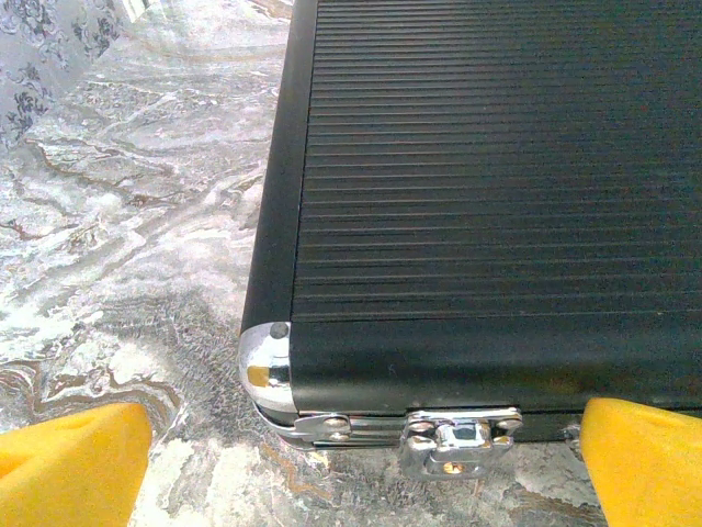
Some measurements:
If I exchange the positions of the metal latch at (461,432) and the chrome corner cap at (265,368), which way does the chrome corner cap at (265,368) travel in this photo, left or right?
Right
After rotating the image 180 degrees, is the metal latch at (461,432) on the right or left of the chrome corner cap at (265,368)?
Left
